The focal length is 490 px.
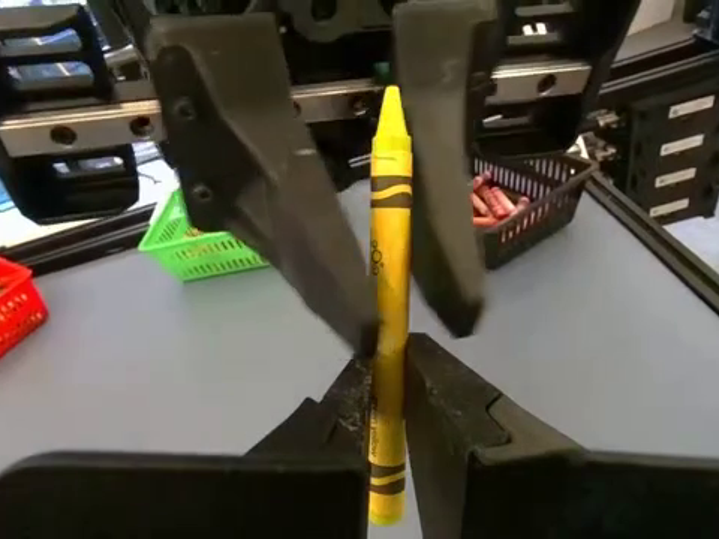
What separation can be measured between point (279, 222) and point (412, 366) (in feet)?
0.142

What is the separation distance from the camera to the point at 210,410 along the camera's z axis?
350 millimetres

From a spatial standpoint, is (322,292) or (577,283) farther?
(577,283)

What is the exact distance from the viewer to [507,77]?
146mm

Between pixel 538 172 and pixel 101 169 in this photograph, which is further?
pixel 538 172

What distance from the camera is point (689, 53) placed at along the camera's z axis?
1.844 ft

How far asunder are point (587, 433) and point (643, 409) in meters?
0.035

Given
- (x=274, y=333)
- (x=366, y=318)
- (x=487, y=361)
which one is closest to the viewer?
(x=366, y=318)

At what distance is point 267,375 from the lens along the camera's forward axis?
1.193 ft

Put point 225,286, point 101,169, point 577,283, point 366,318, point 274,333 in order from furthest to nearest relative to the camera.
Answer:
point 225,286 > point 274,333 > point 577,283 > point 101,169 > point 366,318

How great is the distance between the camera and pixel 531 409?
29.6cm

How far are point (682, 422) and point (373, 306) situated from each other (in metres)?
0.258

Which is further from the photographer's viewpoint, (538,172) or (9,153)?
(538,172)

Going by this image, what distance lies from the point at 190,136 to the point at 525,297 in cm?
30.2

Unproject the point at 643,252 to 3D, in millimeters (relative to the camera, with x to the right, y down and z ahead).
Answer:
(209, -13, 374)

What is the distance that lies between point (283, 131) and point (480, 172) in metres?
0.402

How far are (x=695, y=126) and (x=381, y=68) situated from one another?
0.567 m

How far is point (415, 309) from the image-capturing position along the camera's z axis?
1.253 feet

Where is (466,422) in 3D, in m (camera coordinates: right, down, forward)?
(0.014, 0.021, 0.067)

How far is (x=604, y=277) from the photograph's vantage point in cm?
36.3

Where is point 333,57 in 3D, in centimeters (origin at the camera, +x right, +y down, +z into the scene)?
(-0.8, -6.0, 13.7)

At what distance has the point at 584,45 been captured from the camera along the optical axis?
15.4 cm

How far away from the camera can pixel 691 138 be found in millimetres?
572
